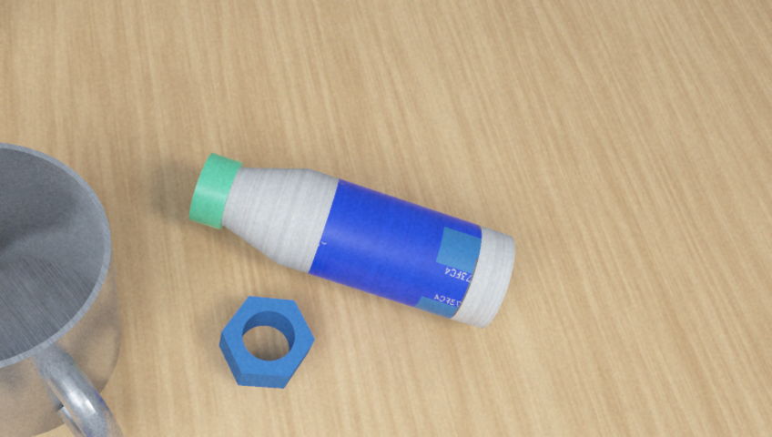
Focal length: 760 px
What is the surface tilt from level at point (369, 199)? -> around 20 degrees
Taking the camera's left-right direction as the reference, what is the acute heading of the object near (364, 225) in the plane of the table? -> around 13 degrees
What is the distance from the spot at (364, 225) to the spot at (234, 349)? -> around 7.0 cm
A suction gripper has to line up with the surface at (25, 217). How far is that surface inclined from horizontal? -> around 89 degrees
